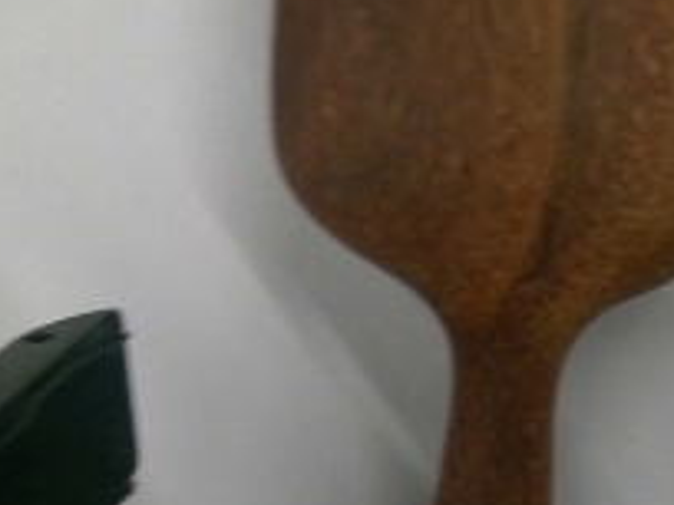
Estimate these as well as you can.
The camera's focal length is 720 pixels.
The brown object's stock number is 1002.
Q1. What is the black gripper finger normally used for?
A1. Gripping and holding objects.

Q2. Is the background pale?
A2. Yes, it's pale.

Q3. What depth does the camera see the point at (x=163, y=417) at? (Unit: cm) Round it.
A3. Approximately 14 cm

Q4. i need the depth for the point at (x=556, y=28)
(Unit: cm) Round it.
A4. Approximately 10 cm

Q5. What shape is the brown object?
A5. It is paddle-shaped, with a broad head that curves in to a narrow handle.

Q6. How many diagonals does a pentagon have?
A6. A pentagon has five diagonals.

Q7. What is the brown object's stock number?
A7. It's 1002.

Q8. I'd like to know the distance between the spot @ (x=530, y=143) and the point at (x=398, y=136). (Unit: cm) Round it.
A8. Approximately 2 cm

